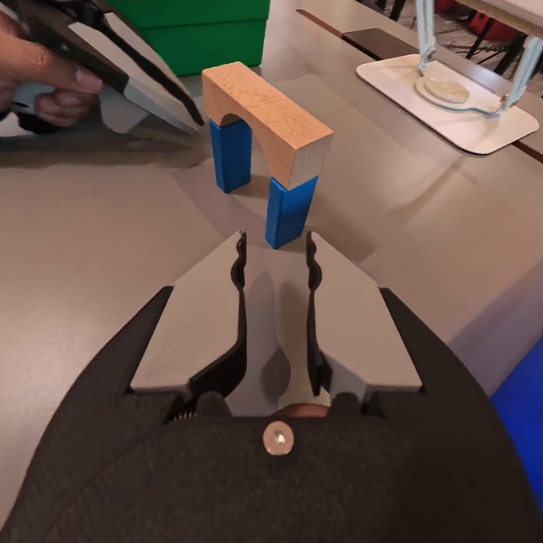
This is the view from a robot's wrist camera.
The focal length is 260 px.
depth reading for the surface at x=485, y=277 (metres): 0.210
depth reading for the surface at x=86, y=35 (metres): 0.174
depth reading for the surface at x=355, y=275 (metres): 0.099
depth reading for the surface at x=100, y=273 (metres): 0.183
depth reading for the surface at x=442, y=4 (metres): 2.884
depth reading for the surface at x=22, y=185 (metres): 0.214
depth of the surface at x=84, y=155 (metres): 0.237
